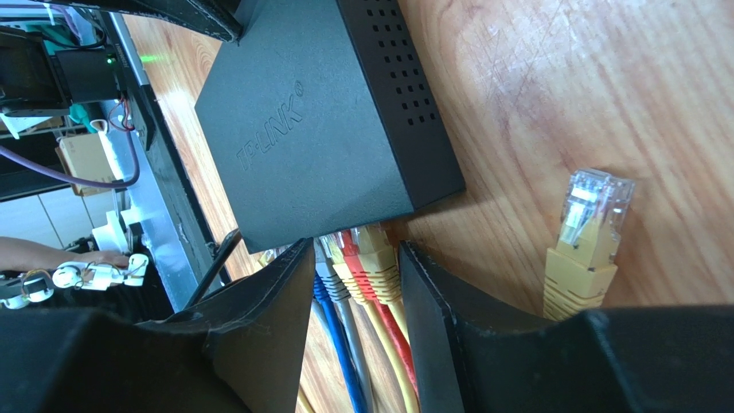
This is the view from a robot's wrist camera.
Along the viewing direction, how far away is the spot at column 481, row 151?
Maybe 111 millimetres.
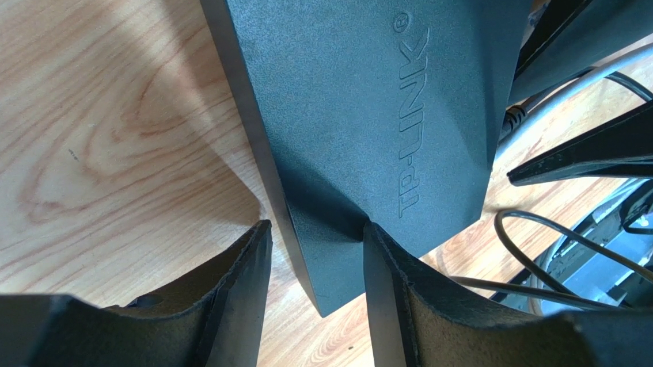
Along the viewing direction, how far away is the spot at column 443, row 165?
Maybe 152 millimetres.
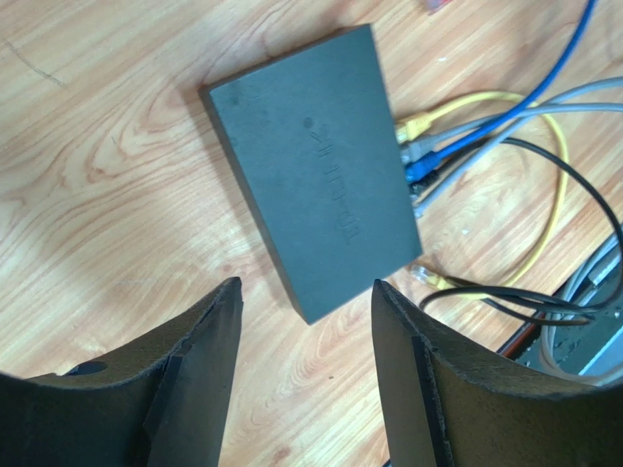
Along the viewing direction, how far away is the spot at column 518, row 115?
Maybe 312 millimetres.
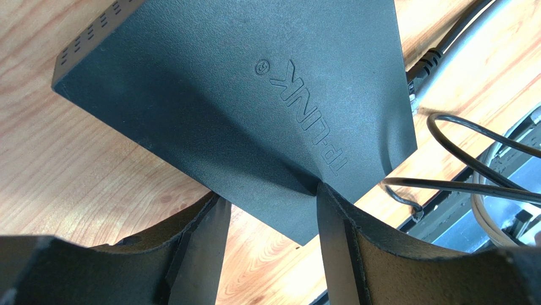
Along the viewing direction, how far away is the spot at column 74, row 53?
Maybe 73 millimetres.
